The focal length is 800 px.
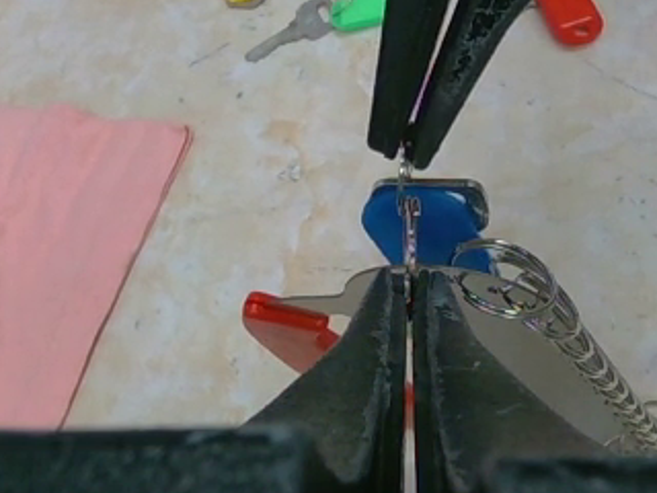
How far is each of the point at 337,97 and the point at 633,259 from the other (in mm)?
161

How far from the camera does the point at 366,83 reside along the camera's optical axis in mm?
375

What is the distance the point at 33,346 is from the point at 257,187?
12.4cm

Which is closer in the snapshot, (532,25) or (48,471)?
(48,471)

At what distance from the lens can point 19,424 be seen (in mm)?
364

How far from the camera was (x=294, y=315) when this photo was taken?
7.49 inches

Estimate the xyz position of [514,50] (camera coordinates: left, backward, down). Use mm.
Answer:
(-83, -348, -88)

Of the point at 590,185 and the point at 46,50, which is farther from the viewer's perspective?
the point at 46,50

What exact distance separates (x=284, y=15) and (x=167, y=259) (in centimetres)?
14.2

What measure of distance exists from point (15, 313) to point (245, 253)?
119 mm

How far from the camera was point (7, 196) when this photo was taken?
0.43m

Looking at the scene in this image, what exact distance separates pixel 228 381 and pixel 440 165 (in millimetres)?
125

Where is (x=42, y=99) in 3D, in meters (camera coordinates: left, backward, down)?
(0.162, -0.468, -0.084)

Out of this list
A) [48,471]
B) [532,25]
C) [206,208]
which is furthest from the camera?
[206,208]

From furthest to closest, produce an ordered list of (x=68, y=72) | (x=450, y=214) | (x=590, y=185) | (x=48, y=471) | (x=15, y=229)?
(x=68, y=72) > (x=15, y=229) > (x=590, y=185) > (x=450, y=214) > (x=48, y=471)

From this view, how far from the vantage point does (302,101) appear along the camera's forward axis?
0.39 m

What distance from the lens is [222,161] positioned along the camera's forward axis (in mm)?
390

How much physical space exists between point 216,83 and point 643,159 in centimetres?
21.9

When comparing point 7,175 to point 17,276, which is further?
point 7,175

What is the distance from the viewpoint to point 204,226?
37.7 cm

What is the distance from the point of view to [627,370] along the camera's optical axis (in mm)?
271

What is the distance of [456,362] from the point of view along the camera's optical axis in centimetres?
10.3

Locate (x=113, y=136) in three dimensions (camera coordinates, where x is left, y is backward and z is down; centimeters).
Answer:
(11.0, -42.4, -5.7)
